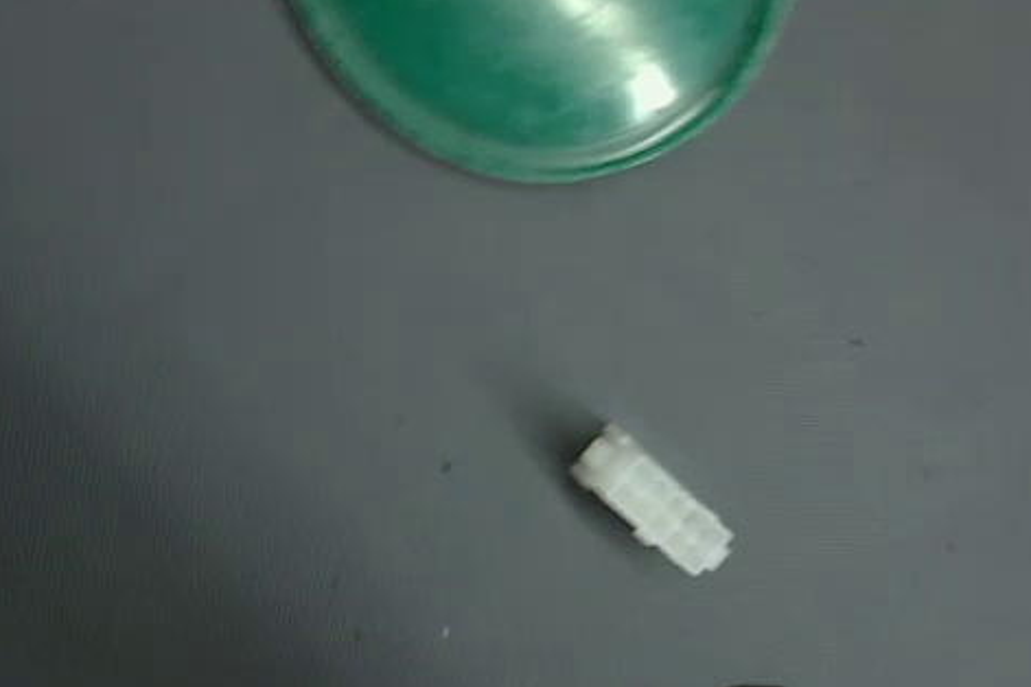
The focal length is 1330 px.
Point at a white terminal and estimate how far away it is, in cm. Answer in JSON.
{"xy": [670, 519], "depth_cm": 24.4}
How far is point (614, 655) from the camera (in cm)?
24.9
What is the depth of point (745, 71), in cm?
23.9
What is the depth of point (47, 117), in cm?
20.4
